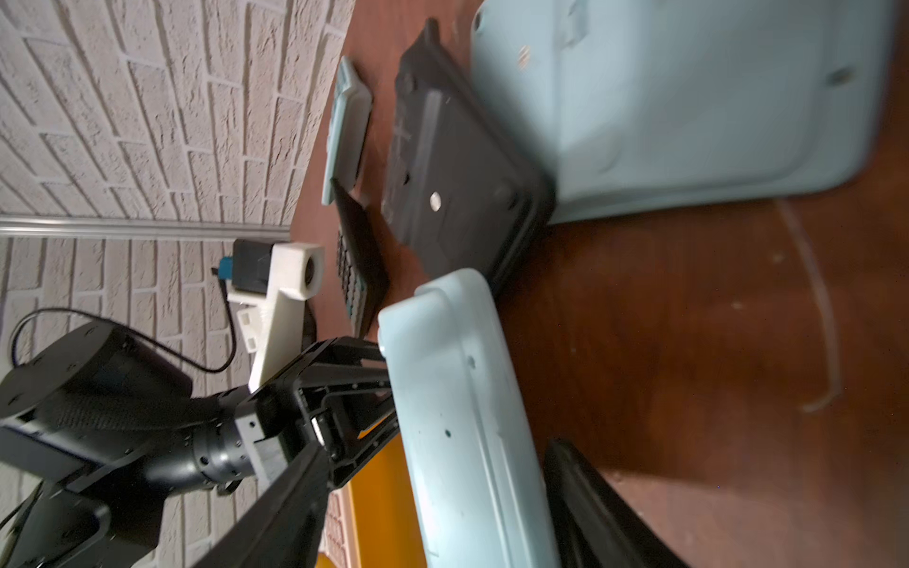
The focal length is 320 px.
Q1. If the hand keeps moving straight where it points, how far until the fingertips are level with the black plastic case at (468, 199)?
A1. The axial distance from the jaws to the black plastic case at (468, 199) is 8.4 centimeters.

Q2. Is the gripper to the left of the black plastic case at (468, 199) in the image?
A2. yes

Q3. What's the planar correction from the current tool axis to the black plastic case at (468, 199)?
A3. To center the black plastic case at (468, 199) on the tool axis, the gripper moves 1.2 centimeters to the right and 5.3 centimeters up.

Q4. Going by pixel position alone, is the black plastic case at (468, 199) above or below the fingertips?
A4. The black plastic case at (468, 199) appears above the fingertips in the photo.

